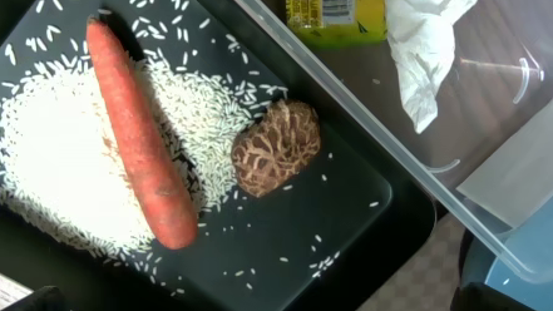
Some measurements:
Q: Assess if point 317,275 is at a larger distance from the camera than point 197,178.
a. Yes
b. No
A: a
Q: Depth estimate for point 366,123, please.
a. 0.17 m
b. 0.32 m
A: a
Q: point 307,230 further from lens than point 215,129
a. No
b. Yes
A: b
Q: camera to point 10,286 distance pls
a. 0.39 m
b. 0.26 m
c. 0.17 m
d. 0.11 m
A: b
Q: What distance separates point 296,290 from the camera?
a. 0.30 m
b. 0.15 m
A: a
